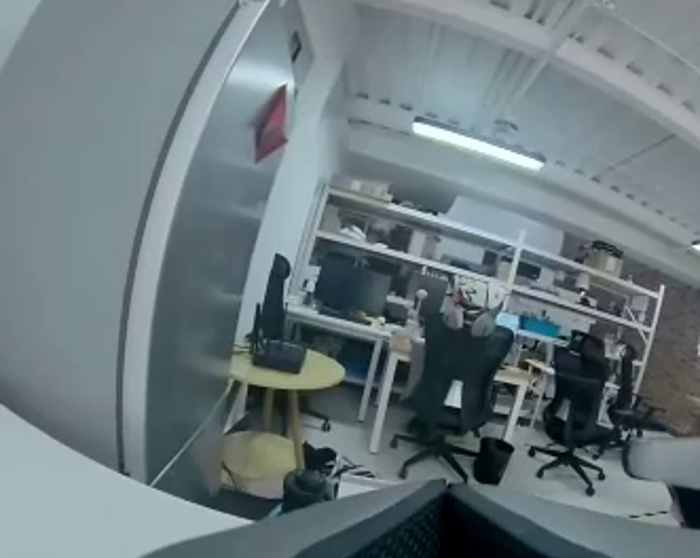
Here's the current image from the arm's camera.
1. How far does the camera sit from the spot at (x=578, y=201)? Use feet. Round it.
10ft.
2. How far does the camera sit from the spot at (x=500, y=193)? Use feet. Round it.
11ft.
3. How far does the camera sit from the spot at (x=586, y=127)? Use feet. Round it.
7ft.
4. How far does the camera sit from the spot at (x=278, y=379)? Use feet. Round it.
4ft.
